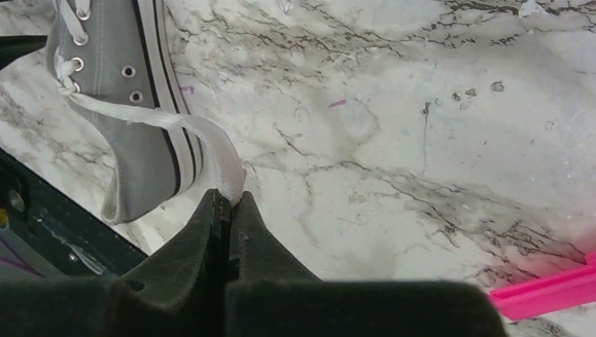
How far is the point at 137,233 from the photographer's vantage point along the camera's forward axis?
1.393 feet

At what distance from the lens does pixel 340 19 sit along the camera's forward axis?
0.797 feet

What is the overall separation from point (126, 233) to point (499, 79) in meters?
0.358

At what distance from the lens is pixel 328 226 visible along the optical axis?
0.308m

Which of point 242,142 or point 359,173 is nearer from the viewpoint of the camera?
point 359,173

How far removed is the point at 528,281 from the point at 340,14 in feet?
0.579

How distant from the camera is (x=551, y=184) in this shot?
232 millimetres

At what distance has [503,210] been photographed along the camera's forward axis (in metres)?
0.248

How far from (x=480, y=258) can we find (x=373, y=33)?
14.0cm

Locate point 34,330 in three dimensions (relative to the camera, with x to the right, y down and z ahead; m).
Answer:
(-0.019, 0.011, 0.030)

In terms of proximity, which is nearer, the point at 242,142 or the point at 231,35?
the point at 231,35

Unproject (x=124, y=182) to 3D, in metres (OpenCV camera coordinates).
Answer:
(-0.120, 0.010, 0.298)

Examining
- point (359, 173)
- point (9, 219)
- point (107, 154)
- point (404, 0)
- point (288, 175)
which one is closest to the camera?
point (404, 0)

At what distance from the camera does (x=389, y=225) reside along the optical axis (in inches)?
11.21

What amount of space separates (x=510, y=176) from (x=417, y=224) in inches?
2.37

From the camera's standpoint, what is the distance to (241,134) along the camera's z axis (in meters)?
0.310

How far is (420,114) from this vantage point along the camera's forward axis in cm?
24.6

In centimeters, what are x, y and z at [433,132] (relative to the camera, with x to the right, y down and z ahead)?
(7.2, -2.0, 24.7)

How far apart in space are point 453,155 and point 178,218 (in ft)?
0.775

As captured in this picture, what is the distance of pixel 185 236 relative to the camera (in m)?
0.098

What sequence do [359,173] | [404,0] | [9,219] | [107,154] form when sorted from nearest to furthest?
1. [404,0]
2. [359,173]
3. [107,154]
4. [9,219]

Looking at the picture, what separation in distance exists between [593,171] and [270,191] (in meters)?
0.186

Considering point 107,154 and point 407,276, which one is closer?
point 407,276
